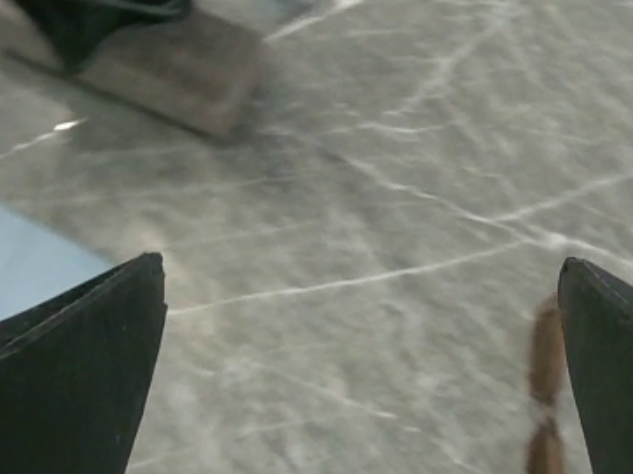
Input: Should the TCP slide left or right to align with the sunglasses seen at (548, 452)?
Output: right
Input: How far must the jaws travel forward to reach the level of the sunglasses seen at (548, 452)?
Output: 2.2in
